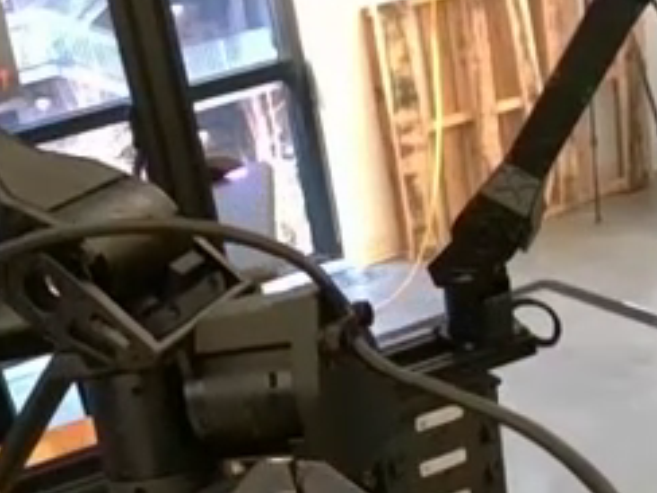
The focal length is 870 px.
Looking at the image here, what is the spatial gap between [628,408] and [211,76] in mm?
2008

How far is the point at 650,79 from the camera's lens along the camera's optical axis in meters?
3.930

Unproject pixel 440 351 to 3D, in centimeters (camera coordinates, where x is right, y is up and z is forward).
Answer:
(10.0, -9.8, 82.1)

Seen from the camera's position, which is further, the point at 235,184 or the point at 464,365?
the point at 235,184

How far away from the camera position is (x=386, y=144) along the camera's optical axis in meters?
3.666

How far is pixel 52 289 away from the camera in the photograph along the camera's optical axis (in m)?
0.371

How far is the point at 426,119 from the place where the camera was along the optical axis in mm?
3696

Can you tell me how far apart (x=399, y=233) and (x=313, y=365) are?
3.441 meters

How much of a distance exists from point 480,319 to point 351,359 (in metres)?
0.474

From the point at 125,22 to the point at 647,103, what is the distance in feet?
12.110

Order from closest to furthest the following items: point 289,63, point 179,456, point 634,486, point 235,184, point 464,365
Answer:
point 179,456, point 464,365, point 235,184, point 634,486, point 289,63

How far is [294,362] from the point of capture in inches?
13.48

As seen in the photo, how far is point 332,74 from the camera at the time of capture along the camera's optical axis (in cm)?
357.0

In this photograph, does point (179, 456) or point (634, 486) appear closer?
point (179, 456)

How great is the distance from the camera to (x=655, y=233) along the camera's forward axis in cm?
368.1

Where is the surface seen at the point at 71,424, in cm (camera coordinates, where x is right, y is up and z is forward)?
(-25.0, -17.1, 80.9)

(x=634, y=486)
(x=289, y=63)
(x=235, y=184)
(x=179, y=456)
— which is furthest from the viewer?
(x=289, y=63)

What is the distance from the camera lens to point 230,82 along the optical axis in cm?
349.5

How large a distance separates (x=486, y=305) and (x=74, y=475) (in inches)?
15.36

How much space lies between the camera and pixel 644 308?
2980 millimetres

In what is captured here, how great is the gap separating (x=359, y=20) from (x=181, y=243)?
10.809 feet

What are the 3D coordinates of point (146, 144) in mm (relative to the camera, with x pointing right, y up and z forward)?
(-134, 74, 636)

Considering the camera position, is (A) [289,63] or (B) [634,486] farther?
(A) [289,63]
